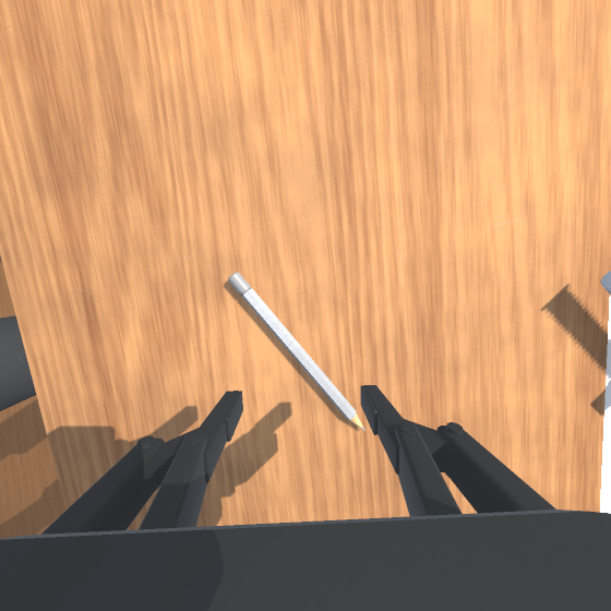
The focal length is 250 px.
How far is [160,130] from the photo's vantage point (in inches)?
6.03

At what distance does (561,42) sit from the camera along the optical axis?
153mm

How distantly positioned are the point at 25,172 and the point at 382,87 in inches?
8.88

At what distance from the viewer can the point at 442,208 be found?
164 mm

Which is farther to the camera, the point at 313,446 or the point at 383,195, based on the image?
the point at 313,446

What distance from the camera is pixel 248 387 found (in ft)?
0.575

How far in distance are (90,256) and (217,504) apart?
0.195 m

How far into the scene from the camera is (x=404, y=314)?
0.563ft

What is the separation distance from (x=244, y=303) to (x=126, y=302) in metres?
0.078

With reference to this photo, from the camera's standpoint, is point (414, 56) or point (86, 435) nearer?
point (414, 56)

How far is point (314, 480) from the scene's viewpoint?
0.185m

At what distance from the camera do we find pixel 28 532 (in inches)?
38.92

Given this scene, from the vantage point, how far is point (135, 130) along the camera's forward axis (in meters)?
0.153

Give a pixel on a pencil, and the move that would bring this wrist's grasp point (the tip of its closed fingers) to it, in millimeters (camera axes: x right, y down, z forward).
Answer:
[294,347], offset (-6, -16, 45)

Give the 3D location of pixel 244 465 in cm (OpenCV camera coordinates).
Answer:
(-4.4, 11.6, 18.2)

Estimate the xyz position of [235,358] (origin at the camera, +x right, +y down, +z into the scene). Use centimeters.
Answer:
(-4.8, 3.6, 17.2)

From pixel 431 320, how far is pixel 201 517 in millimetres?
222
